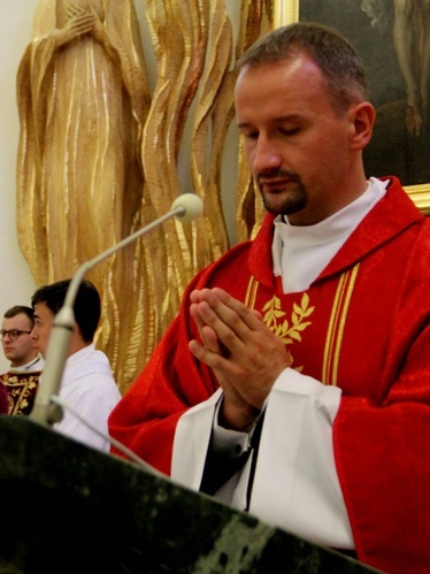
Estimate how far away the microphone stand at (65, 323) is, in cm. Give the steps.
Edge pixels: (186, 193), (31, 420)
Real size ≈ 32.8 cm
Apparent size = √((186 - 31)² + (420 - 193)²) = 275 px
Focal length ≈ 1160 px
Depth = focal length × real size / apparent size = 1160 × 32.8 / 275 = 138.4 cm
